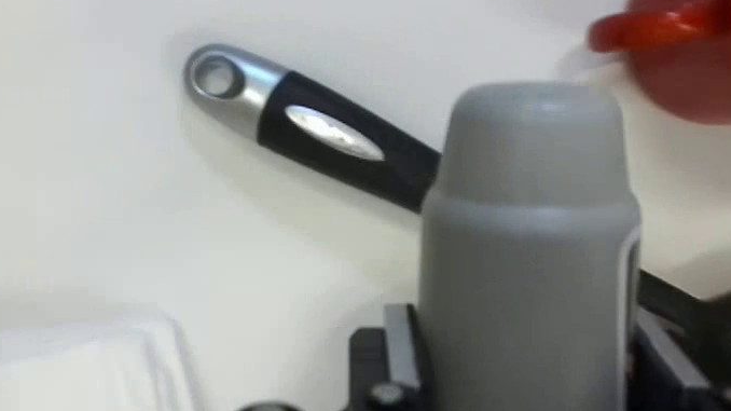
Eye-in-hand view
Operator: the depth at the black long-handled utensil at (364, 138)? Round it. Tell me briefly.
Robot: About 28 cm from the camera.
Operator: More than 64 cm between the camera and pixel (426, 45)? Write 1 for yes and 0 for no.
Robot: 0
Operator: Any idea how far pixel (164, 406) is from pixel (217, 336)? Round it. Tell me briefly.
Robot: Roughly 3 cm in a straight line.
Operator: What's the 3D distance pixel (426, 45) to the black long-handled utensil at (364, 138)? Round it. Tell me briefly.
Robot: ~5 cm
Operator: I'm wondering how far pixel (28, 319) is from pixel (12, 231). Round it. Tell me briefly.
Robot: Just about 3 cm.
Operator: Work out how far pixel (28, 319) is from the camera's viewpoint. Round it. Tell me briefly.
Robot: Approximately 29 cm.
